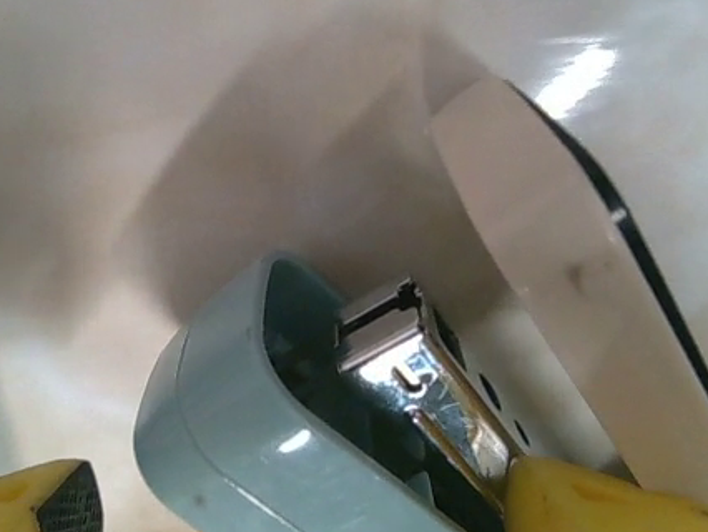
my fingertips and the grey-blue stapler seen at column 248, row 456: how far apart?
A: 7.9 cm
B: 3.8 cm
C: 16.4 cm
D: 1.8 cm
D
